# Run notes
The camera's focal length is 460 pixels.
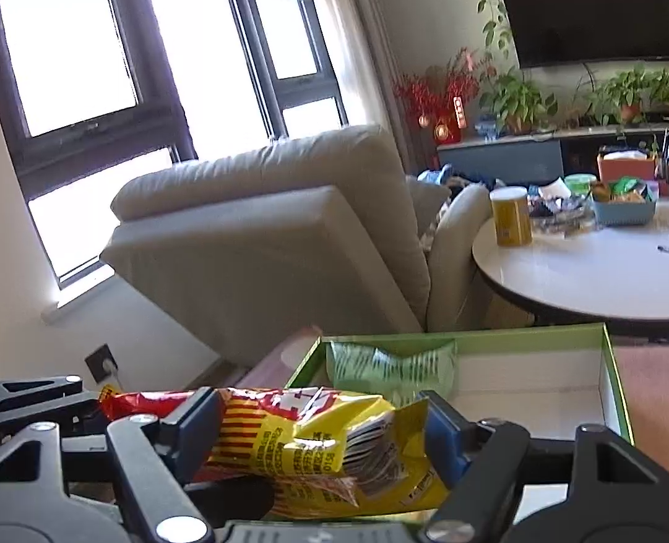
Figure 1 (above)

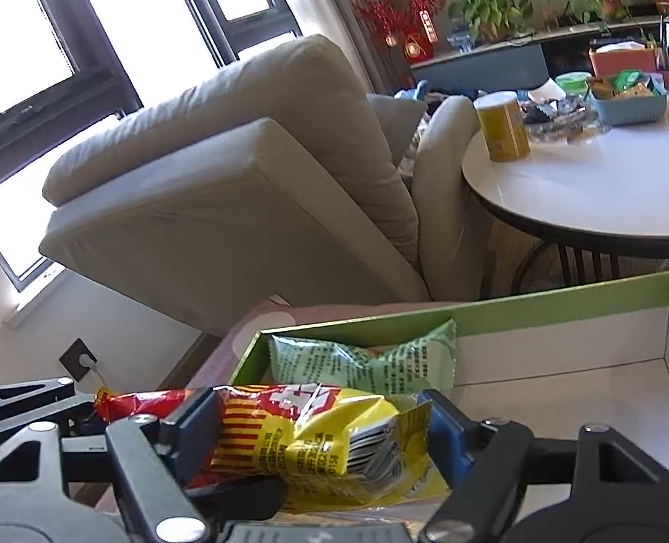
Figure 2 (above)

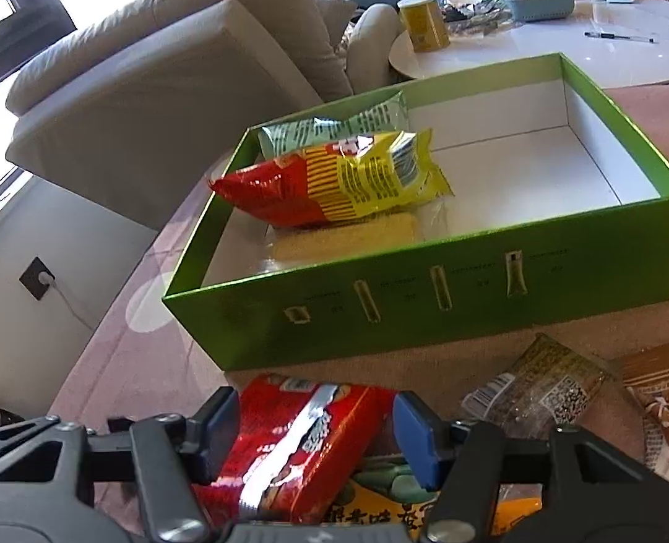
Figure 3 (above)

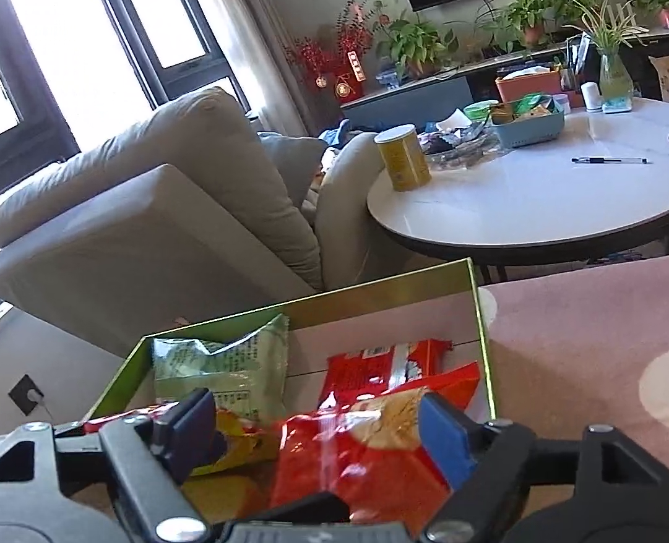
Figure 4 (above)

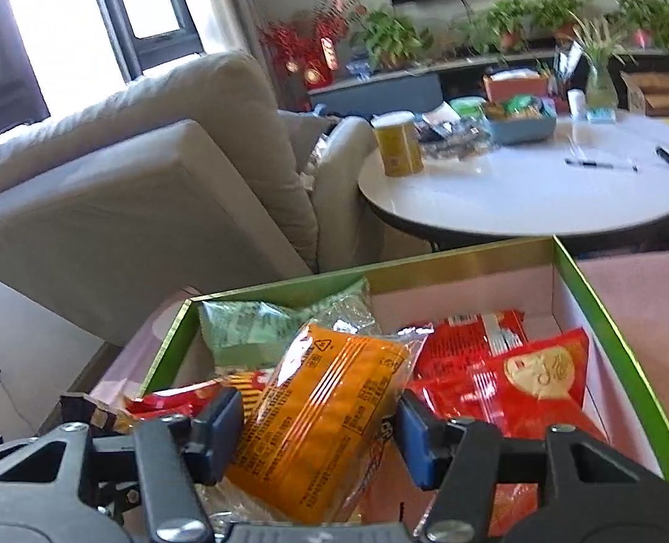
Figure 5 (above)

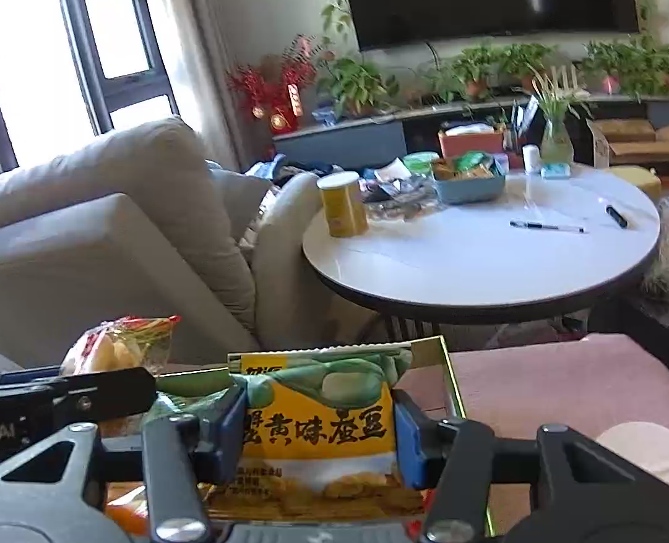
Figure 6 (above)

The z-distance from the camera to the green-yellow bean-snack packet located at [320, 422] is 12 cm.
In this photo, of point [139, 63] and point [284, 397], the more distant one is point [139, 63].
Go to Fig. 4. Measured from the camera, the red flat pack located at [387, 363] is 29 cm away.
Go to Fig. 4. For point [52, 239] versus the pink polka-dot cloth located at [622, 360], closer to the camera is the pink polka-dot cloth located at [622, 360].
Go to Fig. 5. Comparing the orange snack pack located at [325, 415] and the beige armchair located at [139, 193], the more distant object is the beige armchair.
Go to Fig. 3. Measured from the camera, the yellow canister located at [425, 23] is 84 cm away.
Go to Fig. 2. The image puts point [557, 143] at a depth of 79 cm.
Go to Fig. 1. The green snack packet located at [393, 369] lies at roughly 39 cm from the camera.
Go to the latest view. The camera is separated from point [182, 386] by 32 cm.
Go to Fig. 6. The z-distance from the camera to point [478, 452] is 8 cm.
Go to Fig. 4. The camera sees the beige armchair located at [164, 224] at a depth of 52 cm.
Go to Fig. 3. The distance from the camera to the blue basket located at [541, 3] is 81 cm.
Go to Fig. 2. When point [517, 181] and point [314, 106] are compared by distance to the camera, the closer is point [314, 106].
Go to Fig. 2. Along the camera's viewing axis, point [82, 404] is 17 cm out.
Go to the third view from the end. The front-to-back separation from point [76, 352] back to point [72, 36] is 23 cm.
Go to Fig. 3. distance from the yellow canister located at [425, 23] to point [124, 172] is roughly 66 cm
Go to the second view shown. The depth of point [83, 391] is 103 cm.
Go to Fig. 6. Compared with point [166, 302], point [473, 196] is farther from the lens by 39 cm.
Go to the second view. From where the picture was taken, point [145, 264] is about 67 cm away.
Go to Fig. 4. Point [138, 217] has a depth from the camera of 51 cm.
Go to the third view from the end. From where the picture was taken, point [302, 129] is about 231 cm away.
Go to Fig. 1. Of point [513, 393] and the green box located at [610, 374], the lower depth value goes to the green box located at [610, 374].
